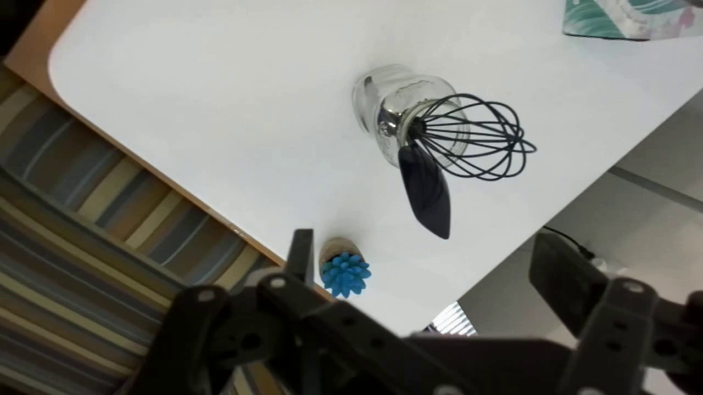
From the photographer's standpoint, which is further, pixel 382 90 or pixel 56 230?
pixel 56 230

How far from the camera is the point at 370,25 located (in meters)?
0.45

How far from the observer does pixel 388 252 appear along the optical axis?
0.59m

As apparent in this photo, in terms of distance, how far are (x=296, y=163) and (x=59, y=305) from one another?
24.81 inches

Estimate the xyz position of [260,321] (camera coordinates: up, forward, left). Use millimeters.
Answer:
(-34, 112, 25)

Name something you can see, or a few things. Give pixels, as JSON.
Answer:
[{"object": "jar", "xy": [392, 96]}, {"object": "spoon", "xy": [427, 194]}]

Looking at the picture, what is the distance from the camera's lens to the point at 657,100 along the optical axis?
568mm

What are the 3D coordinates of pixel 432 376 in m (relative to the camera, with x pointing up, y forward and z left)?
(-0.032, 0.073, -0.015)

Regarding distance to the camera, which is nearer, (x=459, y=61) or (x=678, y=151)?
(x=459, y=61)

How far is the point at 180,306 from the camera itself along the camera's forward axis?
4.03 inches

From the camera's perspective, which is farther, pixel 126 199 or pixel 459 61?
pixel 126 199

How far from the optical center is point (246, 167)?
1.630ft

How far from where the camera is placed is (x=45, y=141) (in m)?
0.49

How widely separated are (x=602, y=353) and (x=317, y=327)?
5.9 cm

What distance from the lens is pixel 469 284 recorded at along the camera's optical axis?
0.64 m

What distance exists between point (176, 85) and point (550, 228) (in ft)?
3.20

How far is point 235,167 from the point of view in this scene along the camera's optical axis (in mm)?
495

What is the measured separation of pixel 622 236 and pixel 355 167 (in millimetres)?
752
